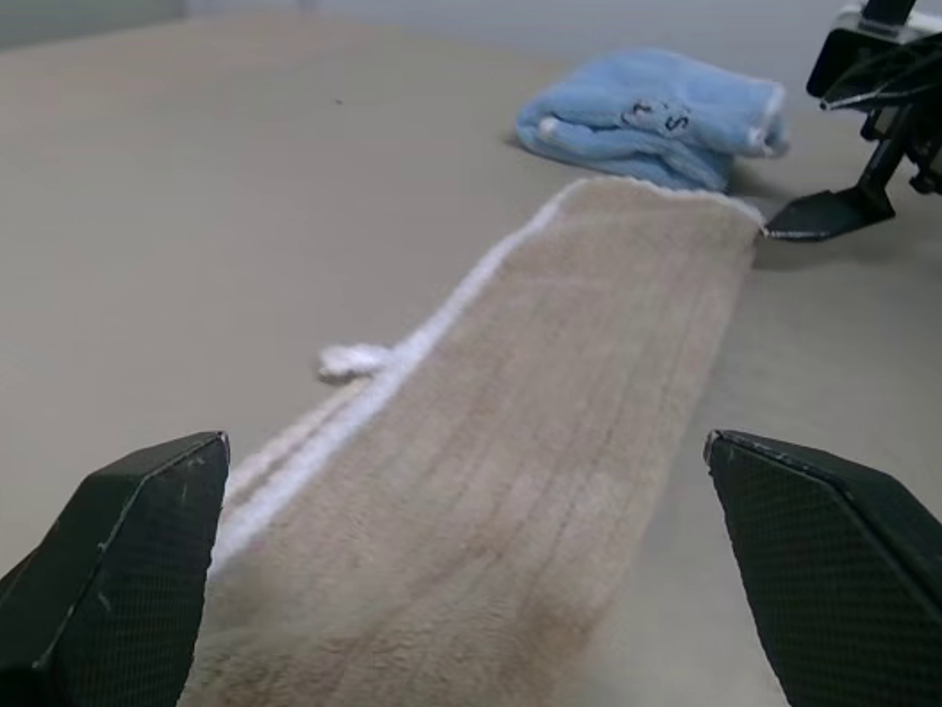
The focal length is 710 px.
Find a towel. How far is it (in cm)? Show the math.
Pixel: (545, 432)
Opposite edges: (272, 439), (616, 587)
Apparent span = sqrt((616 - 272)**2 + (587 - 439)**2) = 374 px
Physical span ~ 11.3 cm
Depth = focal length * physical span / apparent span = 710 * 11.3 / 374 = 21.5 cm
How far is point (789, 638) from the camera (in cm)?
8.1
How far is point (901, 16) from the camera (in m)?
0.345
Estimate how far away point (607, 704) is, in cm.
16.2
